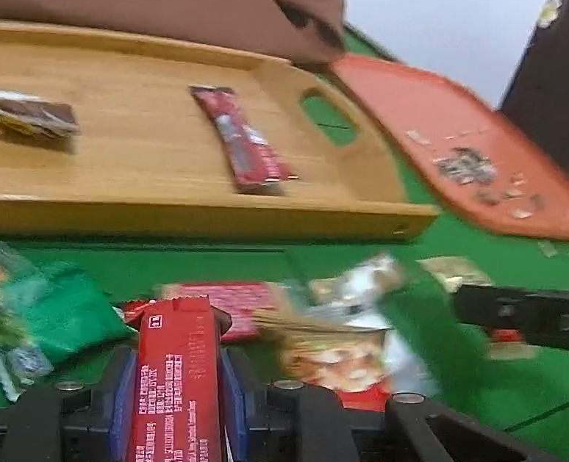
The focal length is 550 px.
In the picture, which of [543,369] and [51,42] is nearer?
[543,369]

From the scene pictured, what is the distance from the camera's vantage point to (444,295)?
34.4 cm

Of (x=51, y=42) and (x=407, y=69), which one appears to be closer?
(x=51, y=42)

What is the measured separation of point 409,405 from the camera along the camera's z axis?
0.095m

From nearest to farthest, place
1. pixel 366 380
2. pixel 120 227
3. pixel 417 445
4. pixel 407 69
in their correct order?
1. pixel 417 445
2. pixel 366 380
3. pixel 120 227
4. pixel 407 69

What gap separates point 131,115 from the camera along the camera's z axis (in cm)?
36.6

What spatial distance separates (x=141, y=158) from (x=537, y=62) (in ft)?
5.367

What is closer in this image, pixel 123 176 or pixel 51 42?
pixel 123 176

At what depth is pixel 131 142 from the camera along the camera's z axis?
33.7 centimetres

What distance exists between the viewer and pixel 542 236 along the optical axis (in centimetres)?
48.2

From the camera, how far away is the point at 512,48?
57.68 inches

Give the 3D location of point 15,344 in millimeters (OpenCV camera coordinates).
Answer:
(-98, 43, 182)

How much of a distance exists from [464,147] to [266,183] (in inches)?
12.14

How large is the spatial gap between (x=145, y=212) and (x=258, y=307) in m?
0.073

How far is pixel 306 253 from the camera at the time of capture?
0.326 metres

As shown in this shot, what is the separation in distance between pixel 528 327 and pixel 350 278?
0.117 meters

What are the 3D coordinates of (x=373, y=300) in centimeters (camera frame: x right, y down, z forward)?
(4.9, 3.7, 29.5)

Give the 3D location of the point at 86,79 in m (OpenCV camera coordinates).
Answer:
(-0.149, -0.117, 0.390)

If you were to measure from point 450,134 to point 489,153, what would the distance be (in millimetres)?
51

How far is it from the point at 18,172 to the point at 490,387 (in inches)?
11.39

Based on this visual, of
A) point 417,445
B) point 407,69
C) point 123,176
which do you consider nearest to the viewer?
point 417,445

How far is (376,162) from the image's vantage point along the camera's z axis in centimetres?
39.3

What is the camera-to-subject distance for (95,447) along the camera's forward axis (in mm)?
91
